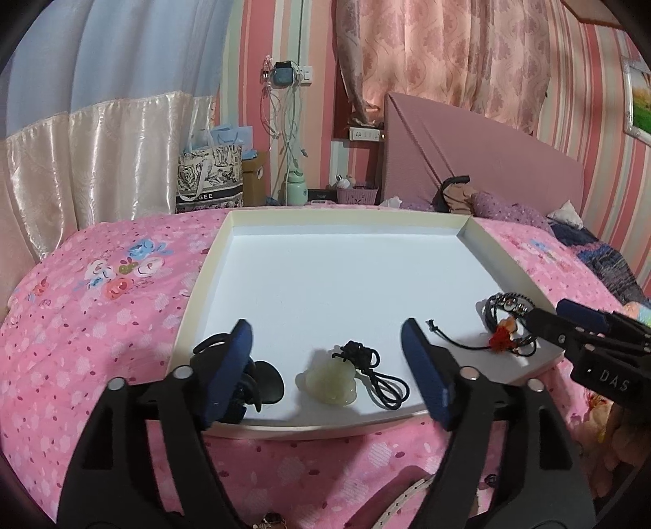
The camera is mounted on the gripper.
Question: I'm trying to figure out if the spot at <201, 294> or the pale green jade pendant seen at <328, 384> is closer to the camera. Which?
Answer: The pale green jade pendant seen at <328, 384> is closer to the camera.

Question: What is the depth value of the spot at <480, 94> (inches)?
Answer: It's 37.4 inches away.

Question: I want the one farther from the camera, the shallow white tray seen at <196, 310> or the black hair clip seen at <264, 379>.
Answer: The shallow white tray sits farther back.

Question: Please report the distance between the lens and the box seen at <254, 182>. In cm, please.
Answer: 92.3 centimetres, roughly.

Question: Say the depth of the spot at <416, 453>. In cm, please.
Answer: I'd say 11.1 centimetres.

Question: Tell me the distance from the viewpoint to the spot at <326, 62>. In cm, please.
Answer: 86.8 centimetres from the camera.

